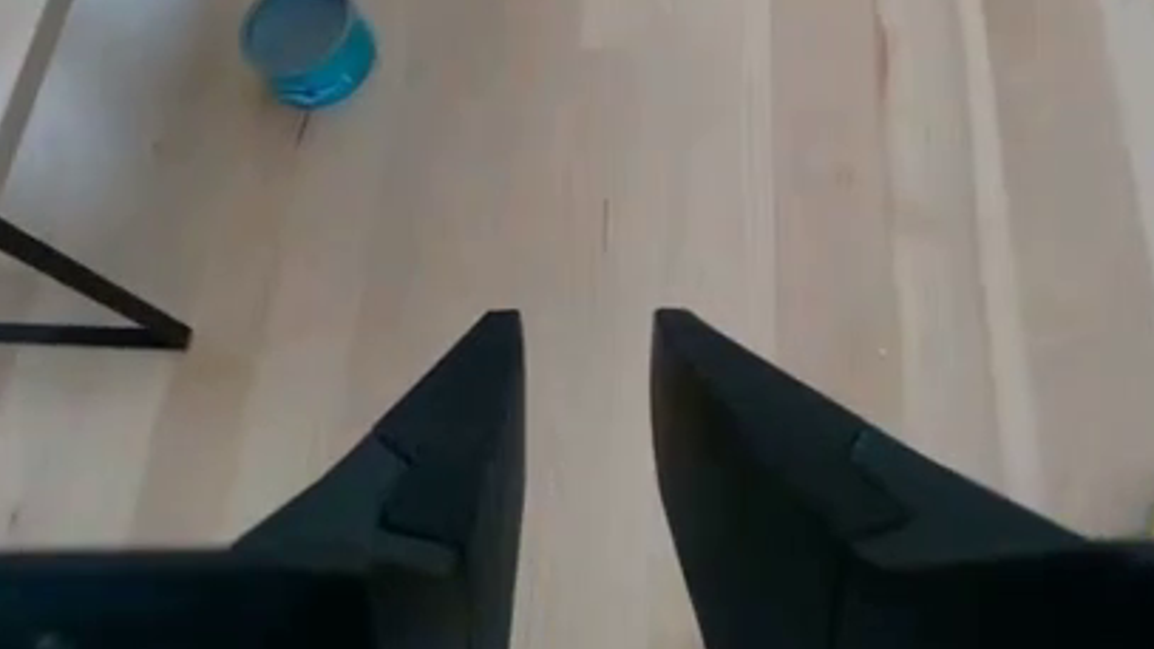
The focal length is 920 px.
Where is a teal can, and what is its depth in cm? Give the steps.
Location: (304, 32)
Endpoints: (265, 77), (355, 4)
Span in the image = sqrt((355 - 265)^2 + (77 - 4)^2) = 116 px
Actual span ≈ 6.0 cm
Depth = focal length * actual span / span in the image = 920 * 6.0 / 116 = 47.6 cm
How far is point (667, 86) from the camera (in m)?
0.45
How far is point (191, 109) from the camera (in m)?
0.52
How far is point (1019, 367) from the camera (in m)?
0.35
